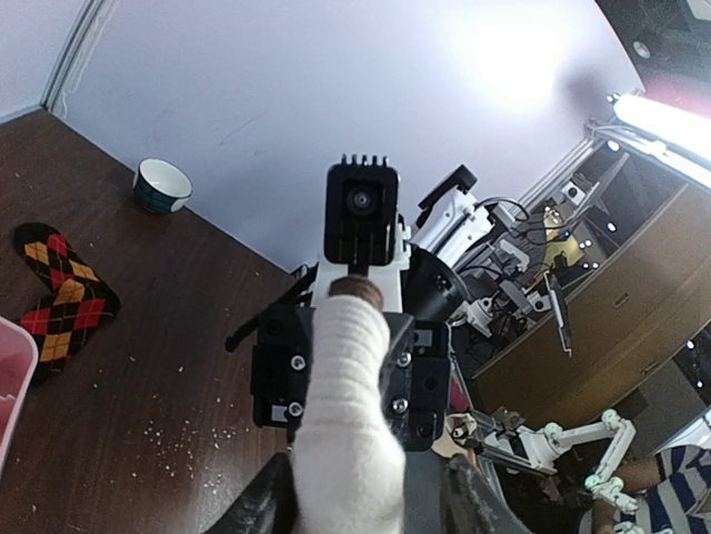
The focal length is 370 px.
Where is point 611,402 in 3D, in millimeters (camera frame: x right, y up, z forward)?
(2045, -1021, 2533)

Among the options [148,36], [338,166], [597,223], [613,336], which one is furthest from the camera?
[597,223]

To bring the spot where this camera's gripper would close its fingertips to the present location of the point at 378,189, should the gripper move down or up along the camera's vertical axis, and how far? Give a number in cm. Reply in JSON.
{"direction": "up", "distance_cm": 9.7}

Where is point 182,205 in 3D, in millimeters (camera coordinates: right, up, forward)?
(-337, 136, 627)

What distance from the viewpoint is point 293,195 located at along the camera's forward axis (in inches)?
31.04

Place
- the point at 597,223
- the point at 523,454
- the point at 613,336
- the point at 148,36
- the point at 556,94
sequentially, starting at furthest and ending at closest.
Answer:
the point at 597,223 → the point at 613,336 → the point at 523,454 → the point at 556,94 → the point at 148,36

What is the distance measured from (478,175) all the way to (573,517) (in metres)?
1.062

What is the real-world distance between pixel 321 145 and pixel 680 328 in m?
3.001

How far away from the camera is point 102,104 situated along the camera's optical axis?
0.613 metres

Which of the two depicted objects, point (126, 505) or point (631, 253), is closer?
point (126, 505)

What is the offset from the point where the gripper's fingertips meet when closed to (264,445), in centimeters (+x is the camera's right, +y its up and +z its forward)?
(-13.6, -17.0, 36.4)

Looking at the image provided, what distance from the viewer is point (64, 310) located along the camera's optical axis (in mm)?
343

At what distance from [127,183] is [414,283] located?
0.628 metres

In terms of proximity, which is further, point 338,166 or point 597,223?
point 597,223

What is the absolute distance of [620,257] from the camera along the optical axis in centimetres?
259.7

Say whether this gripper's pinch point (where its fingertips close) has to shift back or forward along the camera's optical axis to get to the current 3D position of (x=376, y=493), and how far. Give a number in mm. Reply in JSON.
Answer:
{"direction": "back", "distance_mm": 23}

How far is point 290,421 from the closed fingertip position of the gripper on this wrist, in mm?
89

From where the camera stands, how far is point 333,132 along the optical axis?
2.366 ft

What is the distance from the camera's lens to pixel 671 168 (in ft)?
1.617

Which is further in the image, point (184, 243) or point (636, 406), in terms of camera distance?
point (636, 406)

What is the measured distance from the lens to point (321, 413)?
8.5 centimetres

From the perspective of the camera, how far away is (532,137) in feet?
2.463

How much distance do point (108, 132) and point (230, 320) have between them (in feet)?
1.726

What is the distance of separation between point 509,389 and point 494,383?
0.181 meters

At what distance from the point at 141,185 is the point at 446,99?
0.607 metres

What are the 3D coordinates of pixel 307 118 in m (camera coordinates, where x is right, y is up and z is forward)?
(-0.116, 0.321, 0.699)

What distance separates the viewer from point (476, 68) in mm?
662
